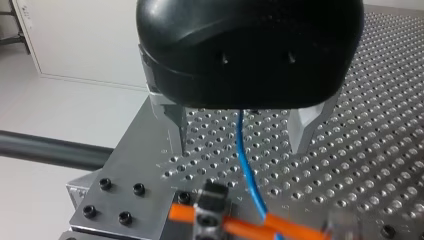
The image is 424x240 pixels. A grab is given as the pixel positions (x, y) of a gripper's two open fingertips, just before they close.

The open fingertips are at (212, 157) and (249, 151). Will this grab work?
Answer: No

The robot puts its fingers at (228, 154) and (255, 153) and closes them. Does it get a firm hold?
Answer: No

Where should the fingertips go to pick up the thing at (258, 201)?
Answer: [[234, 188], [266, 188]]

